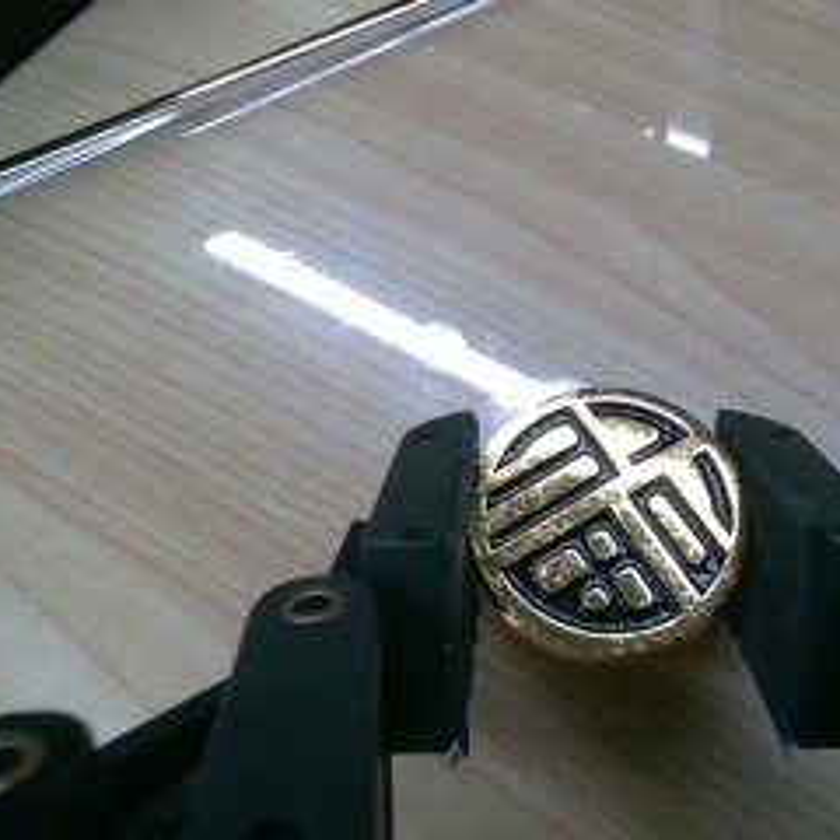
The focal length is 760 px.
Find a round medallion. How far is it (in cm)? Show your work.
Pixel: (607, 516)
Edge pixels: (607, 390), (607, 656)
Span in the image = 656 - 390 = 266 px
Actual span ≈ 2.9 cm
Depth = focal length * actual span / span in the image = 760 * 2.9 / 266 = 8.3 cm
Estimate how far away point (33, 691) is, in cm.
10.9
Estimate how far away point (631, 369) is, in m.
0.13
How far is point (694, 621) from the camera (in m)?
0.07
